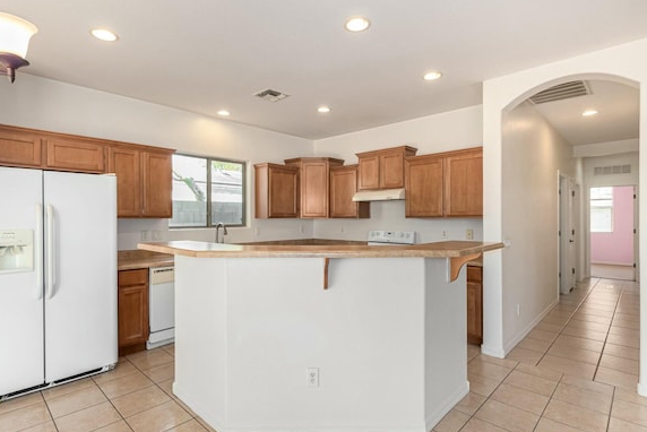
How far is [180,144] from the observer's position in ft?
14.6

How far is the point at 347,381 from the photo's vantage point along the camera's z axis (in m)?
2.23

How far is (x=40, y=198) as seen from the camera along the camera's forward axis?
9.07 ft

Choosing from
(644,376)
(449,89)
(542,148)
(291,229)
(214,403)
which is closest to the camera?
(214,403)

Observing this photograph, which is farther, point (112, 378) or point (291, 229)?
point (291, 229)

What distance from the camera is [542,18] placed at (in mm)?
2466

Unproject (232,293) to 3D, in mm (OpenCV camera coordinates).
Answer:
(-561, 477, 2182)

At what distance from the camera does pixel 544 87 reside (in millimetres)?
3306

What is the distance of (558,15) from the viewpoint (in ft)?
7.97

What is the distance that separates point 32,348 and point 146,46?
2517 mm

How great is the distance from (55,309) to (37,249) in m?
0.51

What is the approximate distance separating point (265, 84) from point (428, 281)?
2.53m

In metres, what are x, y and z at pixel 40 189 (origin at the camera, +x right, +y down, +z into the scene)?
(-2.24, -0.21, 2.77)

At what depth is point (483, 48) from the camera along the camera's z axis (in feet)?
9.49

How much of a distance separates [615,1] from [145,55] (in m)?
3.36

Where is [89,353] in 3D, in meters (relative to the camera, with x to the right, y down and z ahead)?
(-2.01, 1.18, 3.02)

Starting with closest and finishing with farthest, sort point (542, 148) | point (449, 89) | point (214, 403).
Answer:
point (214, 403) < point (449, 89) < point (542, 148)

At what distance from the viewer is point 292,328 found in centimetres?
222

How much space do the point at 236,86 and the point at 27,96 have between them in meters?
1.95

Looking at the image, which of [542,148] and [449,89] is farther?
[542,148]

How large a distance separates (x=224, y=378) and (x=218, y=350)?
17 cm

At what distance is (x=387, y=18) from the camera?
2.43 m
